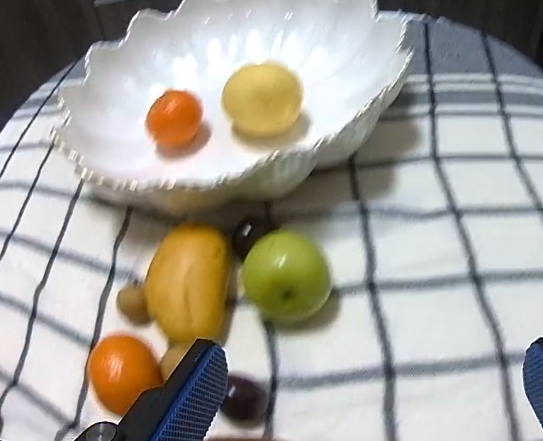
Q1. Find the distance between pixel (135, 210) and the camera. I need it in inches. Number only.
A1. 12.5

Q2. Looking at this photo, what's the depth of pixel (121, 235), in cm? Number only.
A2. 30.5

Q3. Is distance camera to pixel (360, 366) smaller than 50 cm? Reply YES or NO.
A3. YES

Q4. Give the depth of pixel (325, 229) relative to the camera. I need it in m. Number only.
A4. 0.276

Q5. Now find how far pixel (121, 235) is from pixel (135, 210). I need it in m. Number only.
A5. 0.023

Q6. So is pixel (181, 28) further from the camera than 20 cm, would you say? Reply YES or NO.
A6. YES

